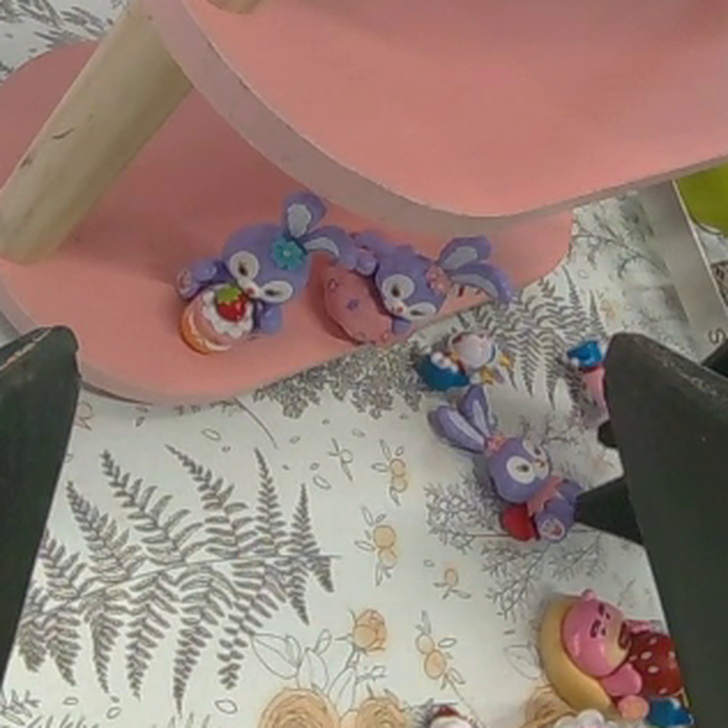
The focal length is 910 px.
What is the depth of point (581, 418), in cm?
55.5
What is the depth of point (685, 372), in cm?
11.9
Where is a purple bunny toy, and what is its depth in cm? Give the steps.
Pixel: (537, 498)
Endpoints: (442, 405), (565, 531)
Apparent size = sqrt((565 - 442)**2 + (531 - 405)**2) = 176 px
Real size ~ 9.2 cm
Distance = focal length * real size / apparent size = 910 * 9.2 / 176 = 47.6 cm
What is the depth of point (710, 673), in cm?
10.7
